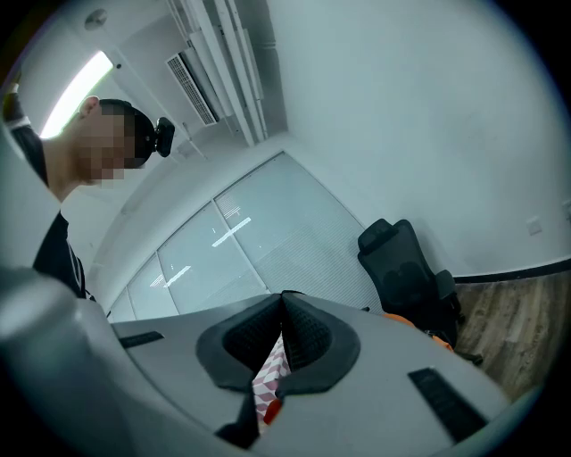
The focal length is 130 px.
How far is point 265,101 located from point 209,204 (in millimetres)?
1804

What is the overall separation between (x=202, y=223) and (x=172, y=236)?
1.679 ft

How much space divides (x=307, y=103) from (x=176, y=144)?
195.7 cm

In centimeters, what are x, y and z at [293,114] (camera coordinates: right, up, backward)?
(12.6, 138.3, -139.7)

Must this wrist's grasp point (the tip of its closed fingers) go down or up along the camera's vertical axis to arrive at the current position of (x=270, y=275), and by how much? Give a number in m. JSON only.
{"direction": "down", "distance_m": 0.418}

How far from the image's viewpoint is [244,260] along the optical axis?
4.200 feet

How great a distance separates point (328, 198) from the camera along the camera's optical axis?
1.39 metres

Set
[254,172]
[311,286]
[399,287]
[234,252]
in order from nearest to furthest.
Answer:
[399,287]
[311,286]
[234,252]
[254,172]

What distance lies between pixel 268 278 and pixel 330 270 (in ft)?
1.93

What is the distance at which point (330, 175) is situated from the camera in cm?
144.5

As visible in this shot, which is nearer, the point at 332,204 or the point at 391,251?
the point at 391,251

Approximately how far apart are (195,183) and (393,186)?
2304 mm

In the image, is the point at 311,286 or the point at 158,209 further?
the point at 158,209

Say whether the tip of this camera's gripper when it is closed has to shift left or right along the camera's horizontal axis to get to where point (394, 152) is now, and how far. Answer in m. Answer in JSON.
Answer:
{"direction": "right", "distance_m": 0.779}

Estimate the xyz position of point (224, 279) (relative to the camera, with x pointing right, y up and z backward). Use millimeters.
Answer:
(-592, -552, -1238)

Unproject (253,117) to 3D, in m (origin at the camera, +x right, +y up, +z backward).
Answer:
(-0.368, 1.364, -1.408)

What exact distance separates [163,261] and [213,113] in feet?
6.37

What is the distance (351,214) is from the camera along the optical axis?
1.30 meters

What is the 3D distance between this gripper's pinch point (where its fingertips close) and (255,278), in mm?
1220

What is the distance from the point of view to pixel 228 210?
4.871ft

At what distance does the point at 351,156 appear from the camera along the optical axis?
1099 millimetres

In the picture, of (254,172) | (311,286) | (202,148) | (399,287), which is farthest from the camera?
(202,148)

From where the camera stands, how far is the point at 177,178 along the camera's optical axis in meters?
1.78

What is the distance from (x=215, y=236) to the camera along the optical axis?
1.40m

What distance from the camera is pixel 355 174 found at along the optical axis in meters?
1.19

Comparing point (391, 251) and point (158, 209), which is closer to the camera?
point (391, 251)

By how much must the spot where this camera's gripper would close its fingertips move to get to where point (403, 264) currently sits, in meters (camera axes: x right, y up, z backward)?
(0.884, -0.234, -0.653)
